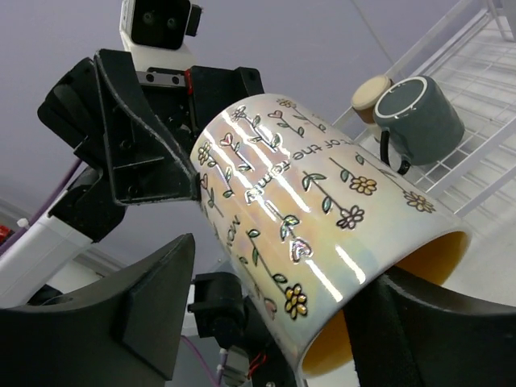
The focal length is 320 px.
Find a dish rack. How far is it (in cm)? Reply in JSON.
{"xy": [476, 177], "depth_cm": 41.6}
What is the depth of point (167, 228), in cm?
72.8
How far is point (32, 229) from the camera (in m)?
0.345
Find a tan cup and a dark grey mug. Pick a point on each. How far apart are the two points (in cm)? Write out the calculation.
Tan cup: at (372, 95), depth ≈ 46.9 cm
Dark grey mug: at (419, 120), depth ≈ 39.1 cm
Offset in the image plane ≈ 6.4 cm
Depth offset = 46.9 − 39.1 = 7.8 cm
Straight-line distance = √(offset in the image plane² + depth offset²) = √(6.4² + 7.8²) = 10.1 cm
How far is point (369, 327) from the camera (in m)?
0.099
